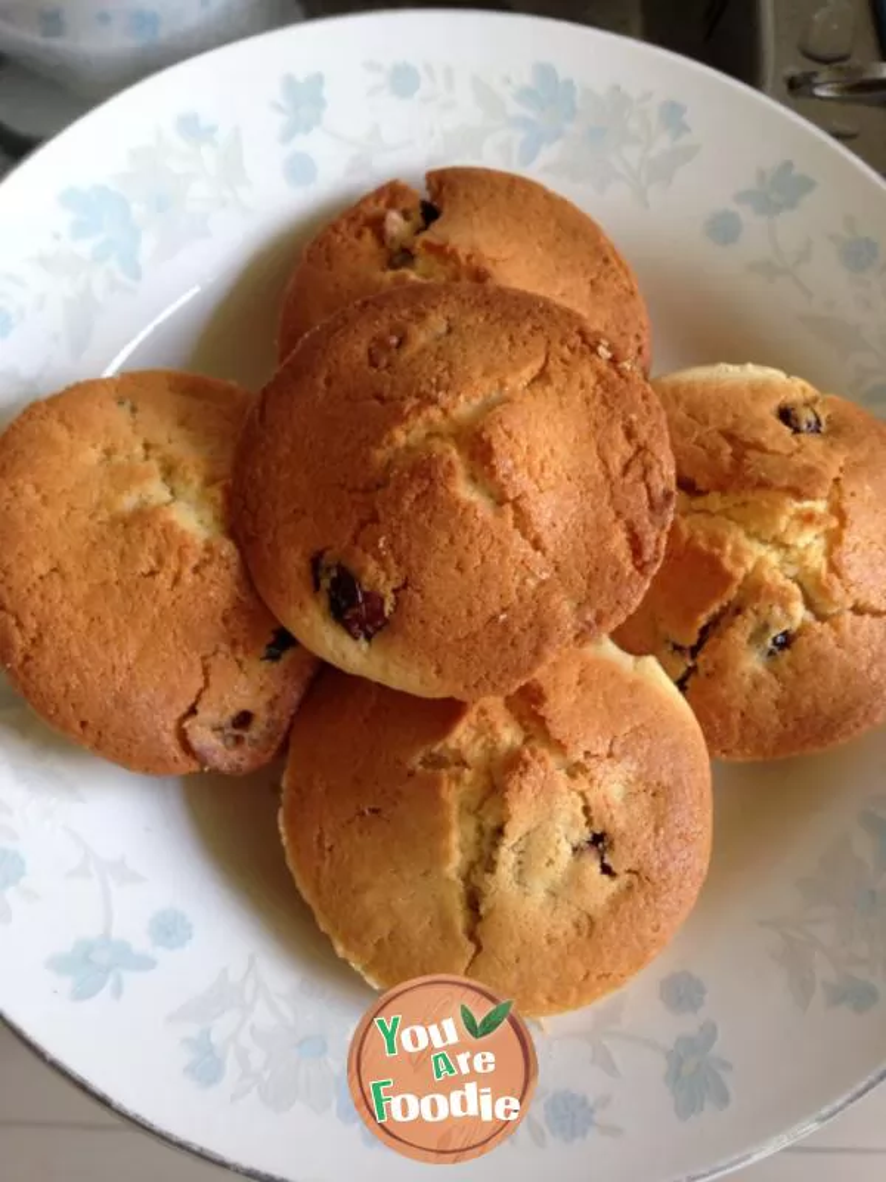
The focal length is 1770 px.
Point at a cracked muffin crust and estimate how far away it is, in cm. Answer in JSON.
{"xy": [452, 488], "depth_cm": 27.7}
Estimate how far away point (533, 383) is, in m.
0.286
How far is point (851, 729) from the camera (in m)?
0.304
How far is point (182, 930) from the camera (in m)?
0.293
